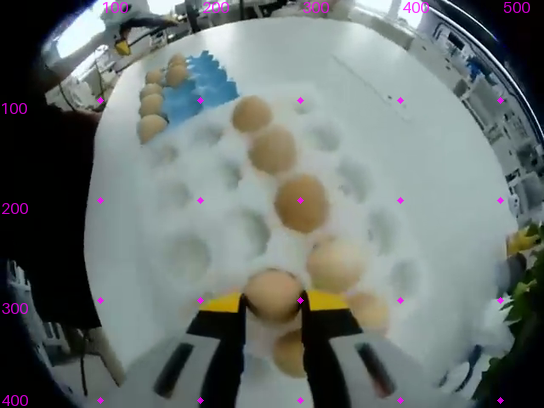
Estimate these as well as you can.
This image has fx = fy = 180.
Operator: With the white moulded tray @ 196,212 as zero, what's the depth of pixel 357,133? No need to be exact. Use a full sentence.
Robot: The additional distance from the camera to pixel 357,133, beyond the white moulded tray @ 196,212, is 0.05 metres.
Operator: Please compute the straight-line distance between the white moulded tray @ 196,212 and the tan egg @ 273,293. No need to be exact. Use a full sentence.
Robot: Going straight from the white moulded tray @ 196,212 to the tan egg @ 273,293 covers 0.09 metres.
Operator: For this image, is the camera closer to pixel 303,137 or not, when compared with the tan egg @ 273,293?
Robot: No.
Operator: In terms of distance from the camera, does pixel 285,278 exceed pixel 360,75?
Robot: No.
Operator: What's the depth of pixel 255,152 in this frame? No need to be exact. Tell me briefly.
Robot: The camera is separated from pixel 255,152 by 0.15 metres.
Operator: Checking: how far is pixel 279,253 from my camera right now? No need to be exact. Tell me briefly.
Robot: The distance between the lens and pixel 279,253 is 0.13 metres.
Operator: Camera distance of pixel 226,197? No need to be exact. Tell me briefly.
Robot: Pixel 226,197 is at a depth of 0.14 metres.
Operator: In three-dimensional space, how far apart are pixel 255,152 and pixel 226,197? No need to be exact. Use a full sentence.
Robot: In the real scene, pixel 255,152 and pixel 226,197 are separated by 0.04 metres, point to point.
